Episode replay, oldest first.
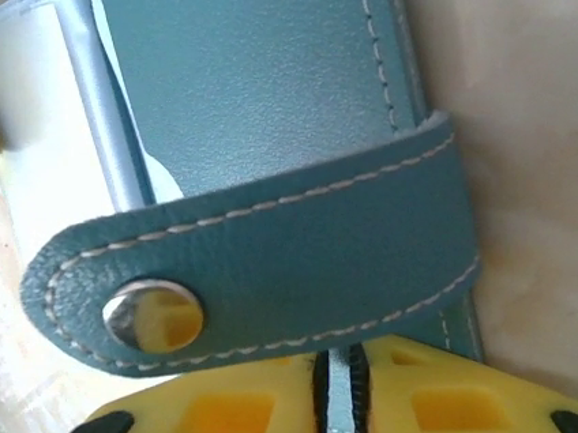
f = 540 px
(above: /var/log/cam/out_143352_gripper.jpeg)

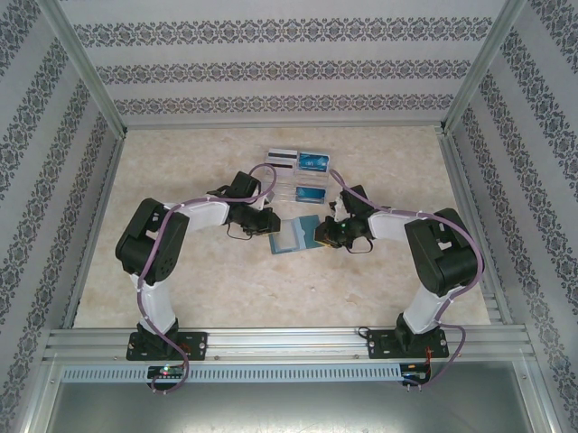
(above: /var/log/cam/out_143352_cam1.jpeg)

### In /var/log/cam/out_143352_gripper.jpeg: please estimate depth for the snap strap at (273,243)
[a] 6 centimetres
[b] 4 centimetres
a

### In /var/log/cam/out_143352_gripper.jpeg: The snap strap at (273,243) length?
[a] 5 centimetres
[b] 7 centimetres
a

